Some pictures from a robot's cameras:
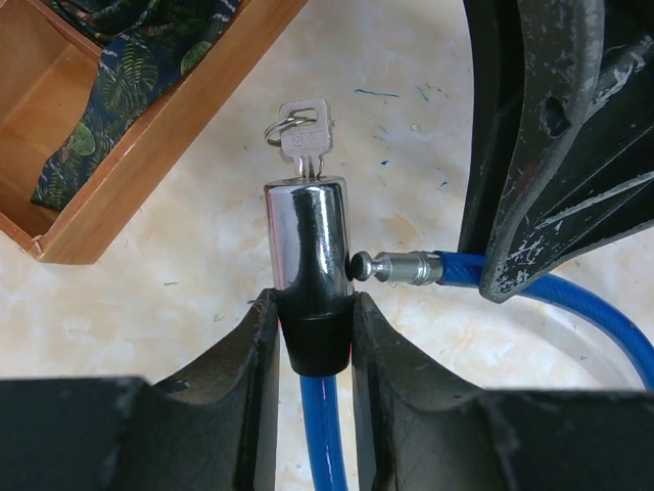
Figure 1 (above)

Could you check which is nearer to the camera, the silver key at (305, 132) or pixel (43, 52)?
the silver key at (305, 132)

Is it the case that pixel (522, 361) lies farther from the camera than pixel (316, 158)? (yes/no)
yes

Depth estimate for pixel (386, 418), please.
approx. 66 millimeters

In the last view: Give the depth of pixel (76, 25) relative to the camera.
approx. 190 millimeters

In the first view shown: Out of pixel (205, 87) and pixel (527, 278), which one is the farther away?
pixel (205, 87)

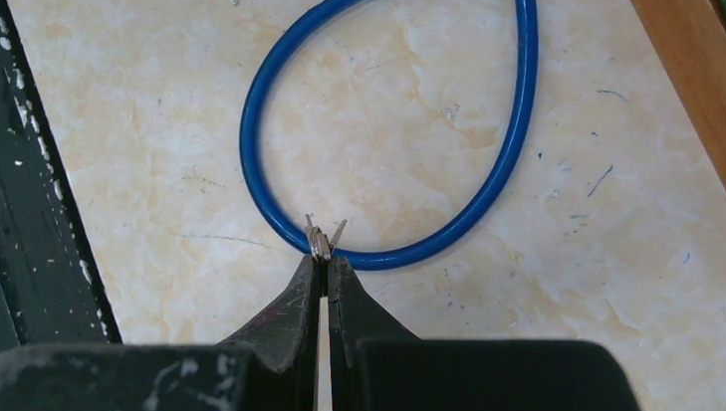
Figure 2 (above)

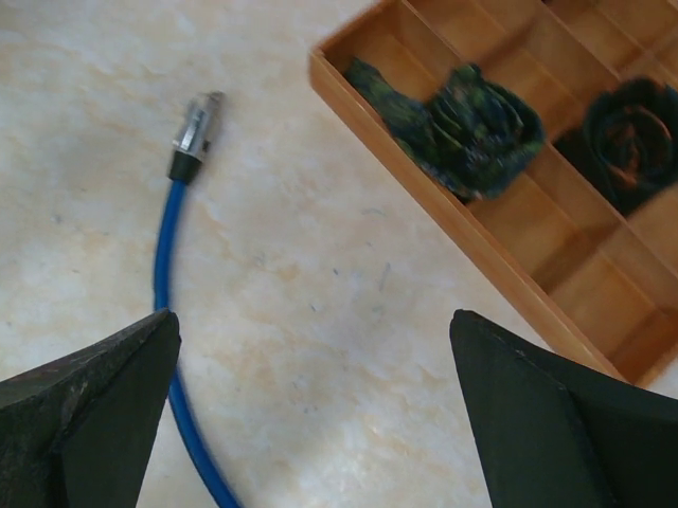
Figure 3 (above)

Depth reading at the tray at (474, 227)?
approx. 332 millimeters

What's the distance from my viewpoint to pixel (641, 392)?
approx. 83 millimeters

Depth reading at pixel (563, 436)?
approx. 83 millimeters

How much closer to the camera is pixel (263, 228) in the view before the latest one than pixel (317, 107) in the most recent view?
111 millimeters

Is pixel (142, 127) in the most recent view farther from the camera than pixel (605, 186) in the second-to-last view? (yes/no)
yes

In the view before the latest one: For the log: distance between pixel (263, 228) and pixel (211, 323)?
approx. 73 millimeters

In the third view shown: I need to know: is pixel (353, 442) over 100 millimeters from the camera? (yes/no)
yes

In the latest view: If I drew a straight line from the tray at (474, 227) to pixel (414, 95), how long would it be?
approx. 140 millimeters

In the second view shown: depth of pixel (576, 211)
approx. 272 millimeters

